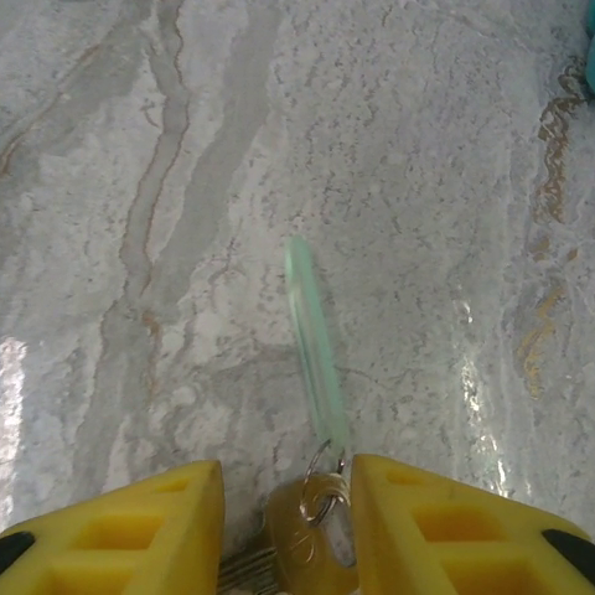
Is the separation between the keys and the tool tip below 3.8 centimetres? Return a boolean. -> True
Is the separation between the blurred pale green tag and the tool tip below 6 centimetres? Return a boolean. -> True
